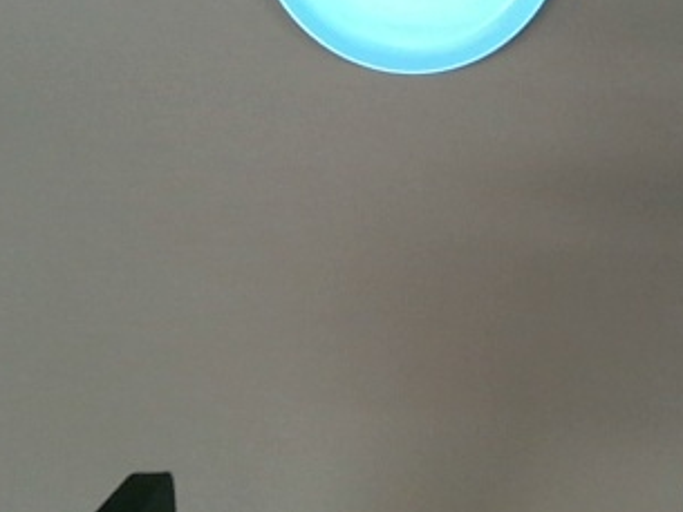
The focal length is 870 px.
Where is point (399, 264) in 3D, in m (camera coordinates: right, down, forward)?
(0.041, 0.006, 0.595)

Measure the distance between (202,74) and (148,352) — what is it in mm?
204

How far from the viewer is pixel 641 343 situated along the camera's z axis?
23.40 inches

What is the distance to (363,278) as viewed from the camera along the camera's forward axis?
1.979 feet

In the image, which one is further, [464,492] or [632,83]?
[464,492]

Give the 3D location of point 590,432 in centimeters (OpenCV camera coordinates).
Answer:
(18.2, 13.0, 62.6)

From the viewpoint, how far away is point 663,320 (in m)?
0.586

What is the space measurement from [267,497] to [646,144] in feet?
1.254

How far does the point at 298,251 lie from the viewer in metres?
0.602

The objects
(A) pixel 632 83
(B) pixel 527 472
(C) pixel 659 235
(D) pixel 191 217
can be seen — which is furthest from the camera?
(B) pixel 527 472

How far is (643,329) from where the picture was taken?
1.935ft

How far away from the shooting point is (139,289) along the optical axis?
24.72 inches

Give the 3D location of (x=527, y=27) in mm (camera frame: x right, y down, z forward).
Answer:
(115, -143, 524)

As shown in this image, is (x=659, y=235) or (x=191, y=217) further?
(x=191, y=217)

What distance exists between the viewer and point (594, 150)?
0.548 metres

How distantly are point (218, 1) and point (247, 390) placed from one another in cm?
27.3

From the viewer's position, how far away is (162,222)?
0.607m

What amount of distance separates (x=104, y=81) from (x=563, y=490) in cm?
43.4

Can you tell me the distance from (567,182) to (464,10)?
0.433ft

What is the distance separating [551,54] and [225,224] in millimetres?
244

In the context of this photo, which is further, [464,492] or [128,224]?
[464,492]

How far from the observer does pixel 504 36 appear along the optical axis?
1.687ft

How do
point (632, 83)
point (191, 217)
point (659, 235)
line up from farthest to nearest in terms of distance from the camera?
point (191, 217), point (659, 235), point (632, 83)
